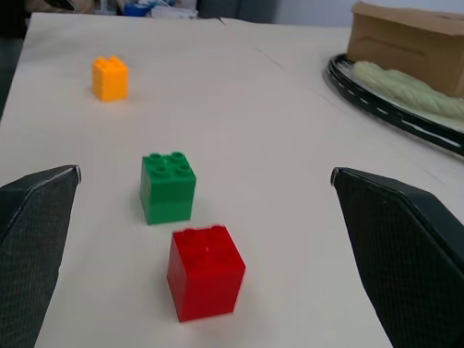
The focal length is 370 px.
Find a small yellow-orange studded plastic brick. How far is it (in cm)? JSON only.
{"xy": [110, 72], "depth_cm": 38.2}
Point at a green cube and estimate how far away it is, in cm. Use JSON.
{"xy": [167, 184], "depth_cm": 22.6}
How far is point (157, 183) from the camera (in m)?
0.223
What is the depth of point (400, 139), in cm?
38.9
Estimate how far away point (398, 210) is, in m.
0.072
